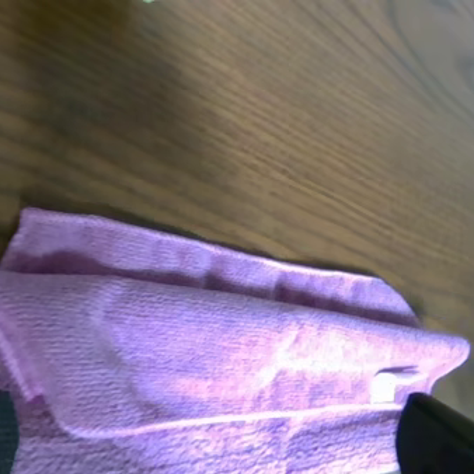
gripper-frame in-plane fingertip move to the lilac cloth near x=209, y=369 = 0.4 centimeters to the right, 6.3 centimeters down.
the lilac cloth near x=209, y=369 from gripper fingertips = 10.9 centimeters.
